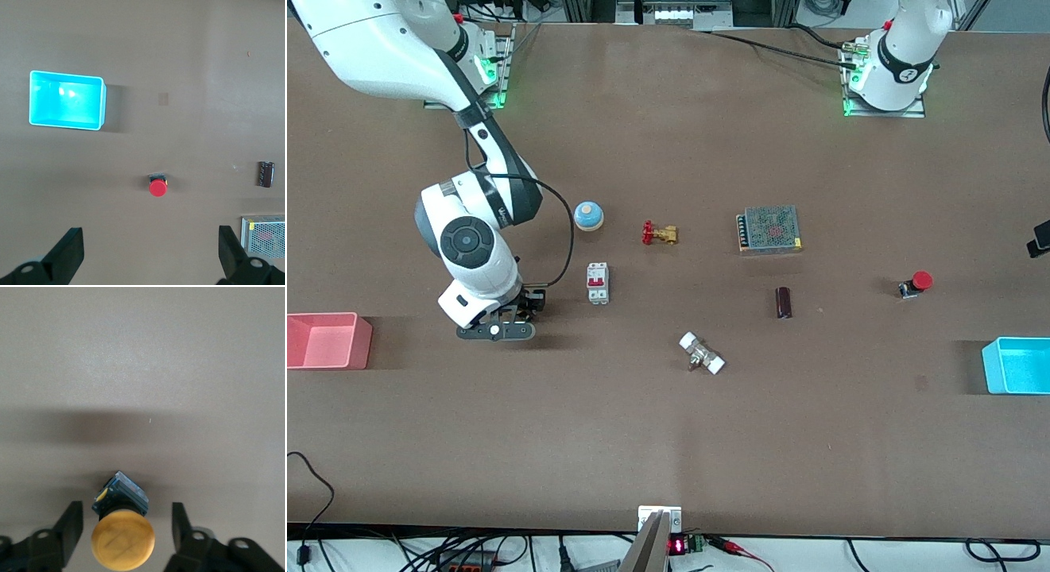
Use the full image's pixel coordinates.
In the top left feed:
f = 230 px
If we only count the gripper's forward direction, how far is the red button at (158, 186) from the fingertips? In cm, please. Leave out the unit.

33.0

